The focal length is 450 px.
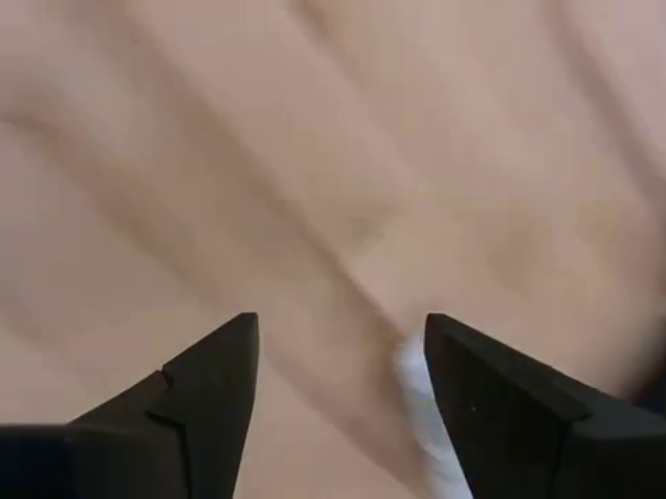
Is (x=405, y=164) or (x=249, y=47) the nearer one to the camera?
(x=249, y=47)

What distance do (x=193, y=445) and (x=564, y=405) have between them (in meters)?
0.052

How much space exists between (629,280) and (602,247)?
0.087 ft

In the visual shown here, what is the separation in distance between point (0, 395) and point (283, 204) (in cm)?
11.1

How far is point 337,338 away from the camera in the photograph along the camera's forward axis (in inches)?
6.89

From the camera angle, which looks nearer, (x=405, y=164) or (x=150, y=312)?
(x=150, y=312)

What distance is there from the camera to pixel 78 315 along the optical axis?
140 mm

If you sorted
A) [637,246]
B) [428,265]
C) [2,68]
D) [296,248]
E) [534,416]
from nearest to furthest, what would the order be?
[534,416], [2,68], [296,248], [428,265], [637,246]

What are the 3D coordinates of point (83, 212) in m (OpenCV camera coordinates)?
(-0.078, -0.012, 0.136)

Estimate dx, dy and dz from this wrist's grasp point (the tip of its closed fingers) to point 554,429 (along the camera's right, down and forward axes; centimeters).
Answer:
(2.6, 0.5, -4.7)

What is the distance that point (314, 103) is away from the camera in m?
0.156

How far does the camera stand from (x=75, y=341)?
0.465 ft

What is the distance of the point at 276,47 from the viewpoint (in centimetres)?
14.8

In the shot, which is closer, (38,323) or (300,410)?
(38,323)

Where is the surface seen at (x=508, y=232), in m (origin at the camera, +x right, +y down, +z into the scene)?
(0.074, -0.007, 0.195)

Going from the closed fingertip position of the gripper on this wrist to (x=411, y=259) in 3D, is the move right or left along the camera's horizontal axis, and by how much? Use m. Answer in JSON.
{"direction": "right", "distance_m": 0.026}

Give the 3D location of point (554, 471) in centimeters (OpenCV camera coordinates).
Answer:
(3.0, 3.0, 6.2)

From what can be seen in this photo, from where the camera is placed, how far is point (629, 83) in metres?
0.203

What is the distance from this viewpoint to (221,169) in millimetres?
149

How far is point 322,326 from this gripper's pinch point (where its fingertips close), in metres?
0.064

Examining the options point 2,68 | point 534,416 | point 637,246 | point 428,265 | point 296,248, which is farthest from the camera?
point 637,246

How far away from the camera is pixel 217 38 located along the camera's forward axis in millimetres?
141

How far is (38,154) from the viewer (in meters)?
0.129

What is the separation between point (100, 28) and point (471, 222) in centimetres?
14.8

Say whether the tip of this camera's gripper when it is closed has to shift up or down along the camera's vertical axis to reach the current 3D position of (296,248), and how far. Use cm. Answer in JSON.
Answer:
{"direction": "up", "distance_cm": 1.9}

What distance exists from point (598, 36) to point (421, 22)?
84 mm

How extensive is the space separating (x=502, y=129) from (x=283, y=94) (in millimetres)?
91
